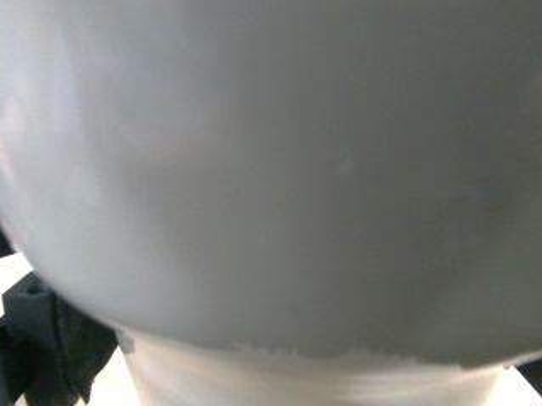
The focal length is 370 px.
- What distance separates point column 366, row 325 from the camera? Report lengths in centimetres.
- Roughly 5.7 cm.
- how far apart point column 366, row 325 and point column 515, row 328
Report lengths in centimetres.
- Roughly 2.6 cm.
- distance from camera to point column 408, row 55? Report lengths in centimetres.
- Roughly 4.5 cm.
- Judging from the image, how far is point column 408, row 55 from point column 67, row 102? Report lengths in centimetres.
- Roughly 4.6 cm.
- camera to point column 515, row 328 distance pls
Report lengths in centimetres.
- Roughly 6.2 cm.
- I'm wondering how far point column 369, row 107 is from point column 405, row 360. Report lengths in centimetres.
- Roughly 4.2 cm.
- Between point column 29, row 286 and point column 67, row 102, what's closest to the camera?
- Point column 67, row 102.
- From this vantage point, how far off is point column 369, row 107? Report lengths in centimetres.
- Roughly 4.6 cm.
